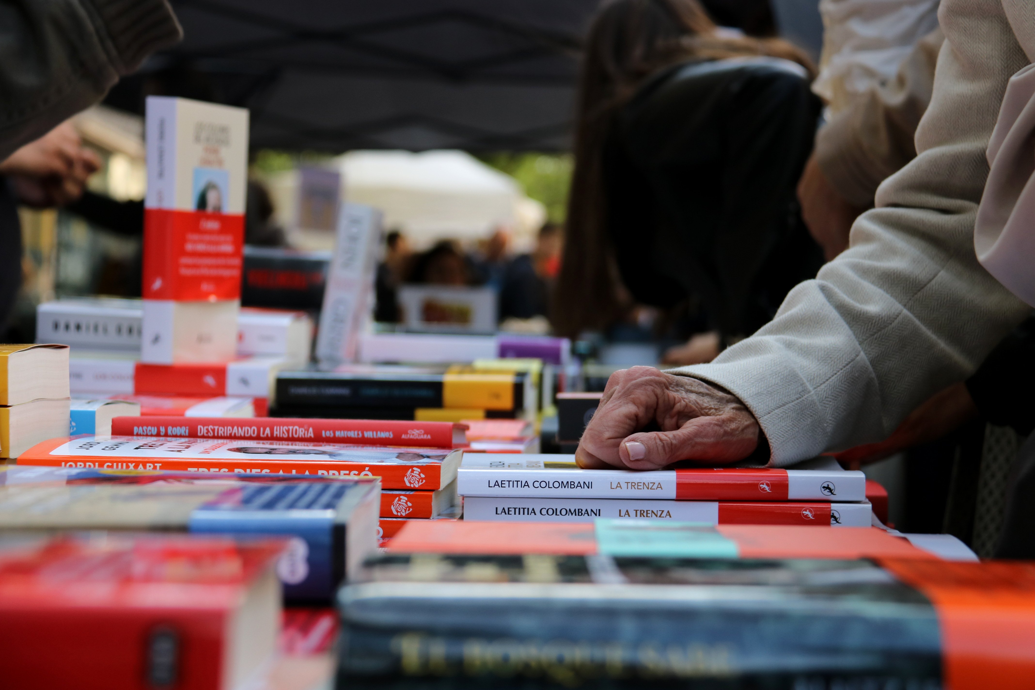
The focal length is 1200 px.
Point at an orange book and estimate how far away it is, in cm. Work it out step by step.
Location: (585, 541)
Endpoints: (394, 537), (933, 558)
Apparent size = √((933 − 394)² + (558 − 537)²) = 539 px
Physical size ≈ 24.6 cm
Depth = focal length × physical size ÷ apparent size = 1200 × 24.6 ÷ 539 = 54.8 cm
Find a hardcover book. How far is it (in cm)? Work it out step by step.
Location: (250, 458)
Endpoints: (21, 455), (458, 465)
Apparent size = √((458 − 21)² + (465 − 455)²) = 437 px
Physical size ≈ 24.3 cm
Depth = focal length × physical size ÷ apparent size = 1200 × 24.3 ÷ 437 = 66.7 cm
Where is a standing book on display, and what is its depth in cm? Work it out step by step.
Location: (192, 229)
Endpoints: (188, 361), (197, 102)
Apparent size = √((197 − 188)² + (361 − 102)²) = 259 px
Physical size ≈ 19.8 cm
Depth = focal length × physical size ÷ apparent size = 1200 × 19.8 ÷ 259 = 91.7 cm
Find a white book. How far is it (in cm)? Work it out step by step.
Location: (655, 481)
Endpoints: (459, 475), (863, 487)
Apparent size = √((863 − 459)² + (487 − 475)²) = 404 px
Physical size ≈ 21.8 cm
Depth = focal length × physical size ÷ apparent size = 1200 × 21.8 ÷ 404 = 64.8 cm
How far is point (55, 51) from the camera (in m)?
0.773
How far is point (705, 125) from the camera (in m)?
1.232
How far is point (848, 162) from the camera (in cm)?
94.4
